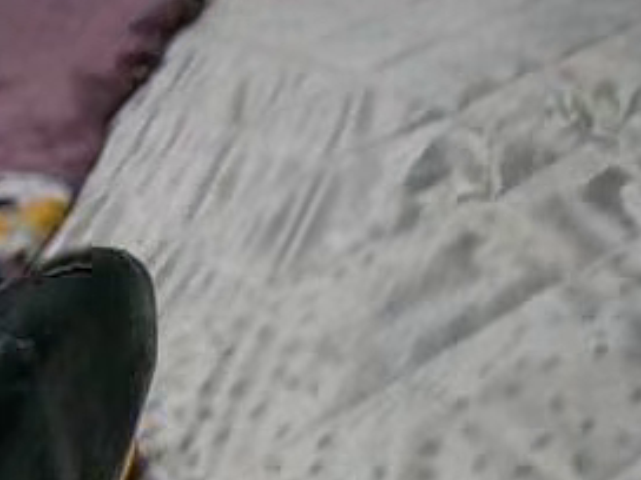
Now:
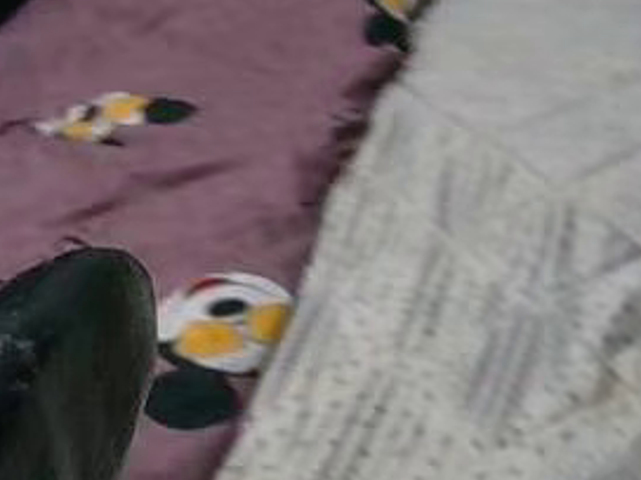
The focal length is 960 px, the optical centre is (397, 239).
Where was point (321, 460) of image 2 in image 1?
hidden
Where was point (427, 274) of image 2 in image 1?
[220, 160]
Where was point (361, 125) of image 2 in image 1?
[153, 58]
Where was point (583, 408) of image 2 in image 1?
[384, 236]
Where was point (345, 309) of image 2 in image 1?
[132, 199]
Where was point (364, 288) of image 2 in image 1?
[152, 181]
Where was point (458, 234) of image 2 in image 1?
[253, 126]
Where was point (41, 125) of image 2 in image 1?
out of view
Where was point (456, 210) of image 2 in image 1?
[250, 109]
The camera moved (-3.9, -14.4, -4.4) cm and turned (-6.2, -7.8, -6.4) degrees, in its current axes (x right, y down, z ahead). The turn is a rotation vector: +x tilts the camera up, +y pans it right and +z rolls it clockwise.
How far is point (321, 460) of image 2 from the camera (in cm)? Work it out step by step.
Match in image 1: hidden, so can't triangulate
Depth ≈ 51.9 cm
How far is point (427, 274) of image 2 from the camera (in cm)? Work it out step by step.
Match in image 1: (220, 160)
Lens distortion: small
Without the rotation = (220, 160) rotated by (6.2, 7.8, 6.4) degrees = (366, 44)
Shift in y = 44 - 274 = -230 px
Pixels from centre = 44 - 239 = -195 px
Depth = (focal length · move down - pixels from centre · move ahead) / shift = (960 · (-14.4) - (-195) · (-4.4)) / (-230) = (-13824 - 858) / (-230) = -14682 / (-230) = 63.8 cm
